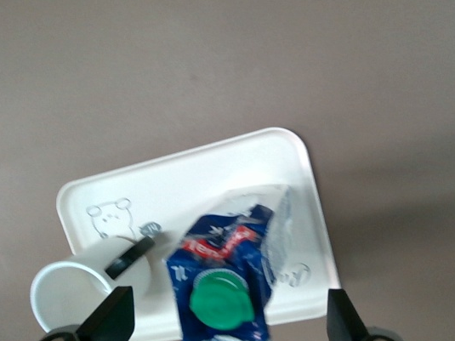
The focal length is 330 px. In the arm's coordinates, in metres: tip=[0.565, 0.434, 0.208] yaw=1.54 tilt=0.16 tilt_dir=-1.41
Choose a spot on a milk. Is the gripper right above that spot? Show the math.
Milk: at (228, 304)
Spot straight below the gripper: (238, 285)
Gap right in the picture ≈ -0.006 m
Gap up in the picture ≈ -0.009 m
Picture right, in the arm's axes = (cos(yaw), sin(yaw)) = (cos(1.54), sin(1.54)) = (0.031, 1.000)
Picture up, in the arm's axes = (-sin(yaw), cos(yaw)) = (-1.000, 0.031)
Move = gap right × picture right + gap up × picture up = -0.006 × (0.031, 1.000) + (-0.009) × (-1.000, 0.031) = (0.009, -0.006) m
Target = tip + move = (0.565, 0.434) + (0.009, -0.006) = (0.574, 0.428) m
Length of the move = √(0.009² + (-0.006)²) = 0.011 m
Lined up (within 0.02 m)? 0.011 < 0.02, so yes
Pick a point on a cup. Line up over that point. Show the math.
Cup: at (62, 295)
Spot straight below the gripper: (238, 285)
Gap right in the picture ≈ -0.228 m
Gap up in the picture ≈ -0.095 m
Picture right, in the arm's axes = (cos(yaw), sin(yaw)) = (cos(1.54), sin(1.54)) = (0.031, 1.000)
Picture up, in the arm's axes = (-sin(yaw), cos(yaw)) = (-1.000, 0.031)
Move = gap right × picture right + gap up × picture up = -0.228 × (0.031, 1.000) + (-0.095) × (-1.000, 0.031) = (0.088, -0.231) m
Target = tip + move = (0.565, 0.434) + (0.088, -0.231) = (0.653, 0.203) m
Length of the move = √(0.088² + (-0.231)²) = 0.247 m
Lined up before the move (within 0.02 m)? 0.247 ≥ 0.02, so no
